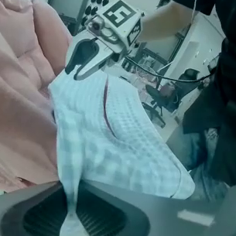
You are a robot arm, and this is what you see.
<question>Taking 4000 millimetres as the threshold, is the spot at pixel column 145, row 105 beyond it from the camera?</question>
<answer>no</answer>
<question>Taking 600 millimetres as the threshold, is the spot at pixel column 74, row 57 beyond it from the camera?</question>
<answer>no</answer>
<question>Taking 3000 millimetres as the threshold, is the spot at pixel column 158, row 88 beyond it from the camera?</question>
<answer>no</answer>
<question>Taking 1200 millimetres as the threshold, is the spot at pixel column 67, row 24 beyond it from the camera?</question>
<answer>yes</answer>
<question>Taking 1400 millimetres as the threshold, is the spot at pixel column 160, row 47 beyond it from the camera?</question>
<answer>yes</answer>
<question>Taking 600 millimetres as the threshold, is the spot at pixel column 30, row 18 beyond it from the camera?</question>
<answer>no</answer>
